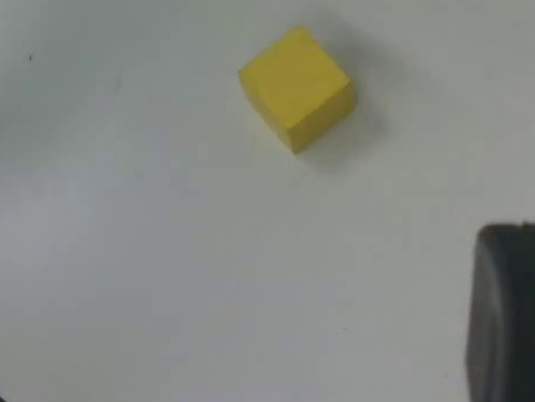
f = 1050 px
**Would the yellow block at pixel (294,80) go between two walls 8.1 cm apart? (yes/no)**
Yes.

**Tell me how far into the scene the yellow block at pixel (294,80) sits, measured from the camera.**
About 43.8 cm.

